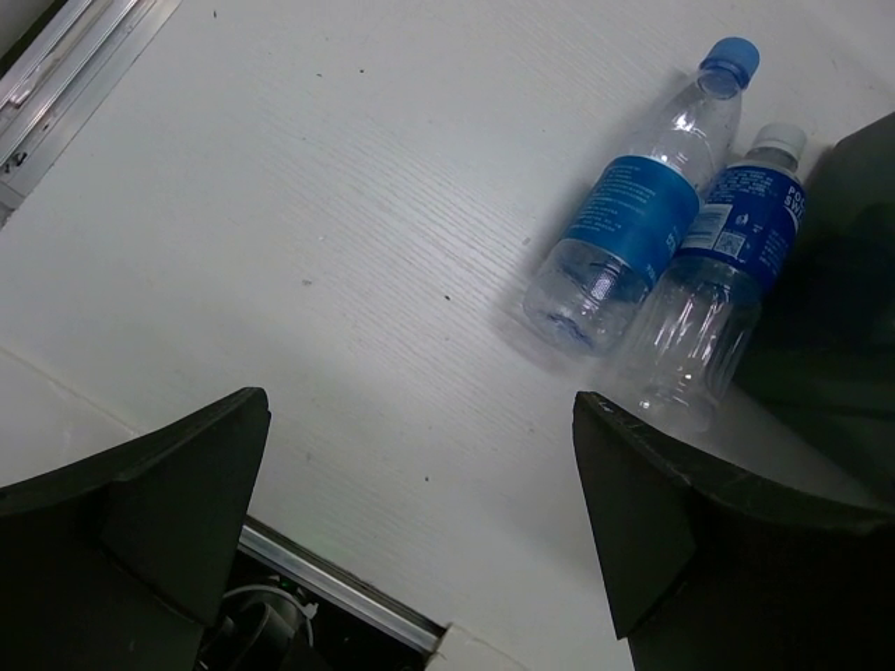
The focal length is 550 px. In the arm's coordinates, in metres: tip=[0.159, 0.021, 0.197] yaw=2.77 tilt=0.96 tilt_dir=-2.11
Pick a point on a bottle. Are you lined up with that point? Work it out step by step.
Bottle: at (582, 299)
Going straight down, the gripper lands at: (361, 384)
Gap right in the image ~ 0.116 m
Gap up in the image ~ 0.047 m
Image right, in the arm's axes = (cos(yaw), sin(yaw)) = (cos(2.77), sin(2.77)) = (-0.932, 0.363)
Image up, in the arm's axes = (-sin(yaw), cos(yaw)) = (-0.363, -0.932)
Move = gap right * image right + gap up * image up = 0.116 * (-0.932, 0.363) + 0.047 * (-0.363, -0.932) = (-0.125, -0.002) m
Target = tip + move = (0.159, 0.021) + (-0.125, -0.002) = (0.034, 0.019) m
Length of the move = sqrt((-0.125)**2 + (-0.002)**2) = 0.125 m
Lined up (within 0.02 m)? 0.125 >= 0.02, so no
